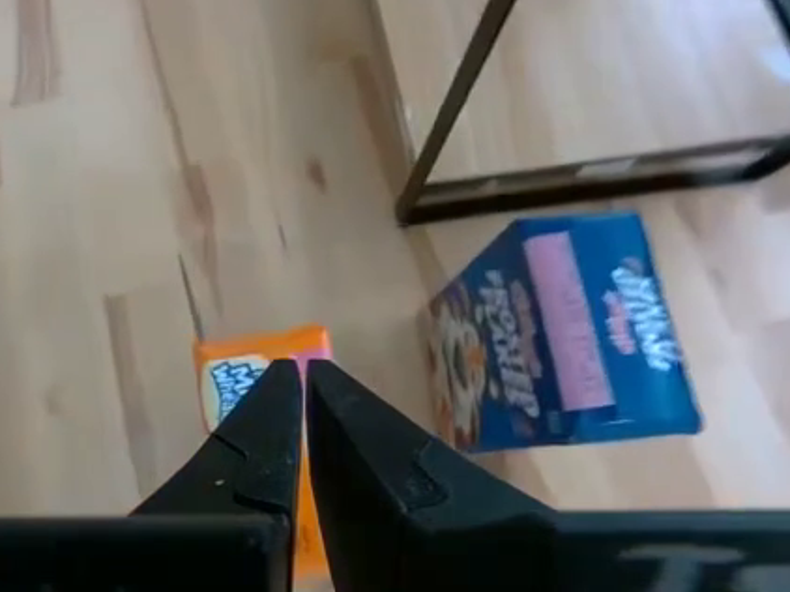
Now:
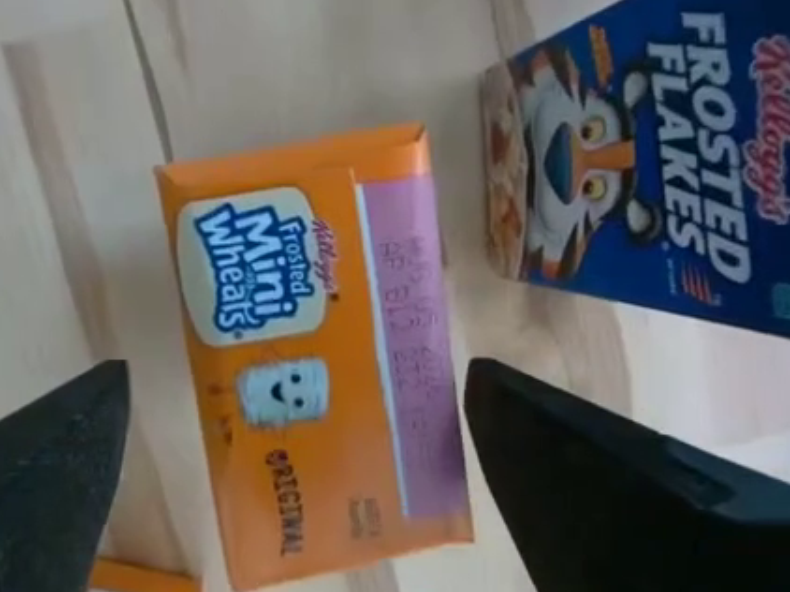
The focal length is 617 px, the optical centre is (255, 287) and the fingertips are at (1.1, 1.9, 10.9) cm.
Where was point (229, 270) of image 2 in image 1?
[226, 394]
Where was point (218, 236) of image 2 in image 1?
[221, 377]
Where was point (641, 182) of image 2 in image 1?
[491, 368]
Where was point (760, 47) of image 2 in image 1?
[513, 287]
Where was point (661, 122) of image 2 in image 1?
[492, 331]
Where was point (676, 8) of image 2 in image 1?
[483, 269]
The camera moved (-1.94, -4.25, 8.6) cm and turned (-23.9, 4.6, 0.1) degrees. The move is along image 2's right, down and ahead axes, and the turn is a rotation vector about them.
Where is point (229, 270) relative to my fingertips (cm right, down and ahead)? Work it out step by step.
In image 1: (226, 394)
Lens distortion: small
Corrected for the turn = (226, 394) rotated by (23.9, -4.6, -0.1) degrees = (174, 132)
Shift in y = 132 - 270 = -138 px
Pixels from centre = 132 - 287 = -155 px
Depth = (focal length * move down - pixels from centre * move ahead) / shift = (617 * (-4.25) - (-155) * 8.6) / (-138) = (-2622.25 - (-1333)) / (-138) = -1289.25 / (-138) = 9.3 cm
Right of the camera = (x - centre x) * depth / focal length = (229 - 255) * 9.3 / 617 = -0.4 cm
Down from the camera = (y - centre y) * depth / focal length = (270 - 287) * 9.3 / 617 = -0.3 cm
Offset = (right, down, depth) - fingertips = (-0.4, -0.3, 9.3) - (1.1, 1.9, 10.9) = (-1.5, -2.2, -1.6) cm
Between the fingers? no
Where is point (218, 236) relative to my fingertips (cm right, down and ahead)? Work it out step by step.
In image 1: (221, 377)
Lens distortion: small
Corrected for the turn = (221, 377) rotated by (23.9, -4.6, -0.1) degrees = (169, 114)
Shift in y = 114 - 236 = -122 px
Pixels from centre = 114 - 287 = -173 px
Depth = (focal length * move down - pixels from centre * move ahead) / shift = (617 * (-4.25) - (-173) * 8.6) / (-122) = (-2622.25 - (-1487.8)) / (-122) = -1134.45 / (-122) = 9.3 cm
Right of the camera = (x - centre x) * depth / focal length = (218 - 255) * 9.3 / 617 = -0.6 cm
Down from the camera = (y - centre y) * depth / focal length = (236 - 287) * 9.3 / 617 = -0.8 cm
Offset = (right, down, depth) - fingertips = (-0.6, -0.8, 9.3) - (1.1, 1.9, 10.9) = (-1.7, -2.7, -1.6) cm
Between the fingers? no
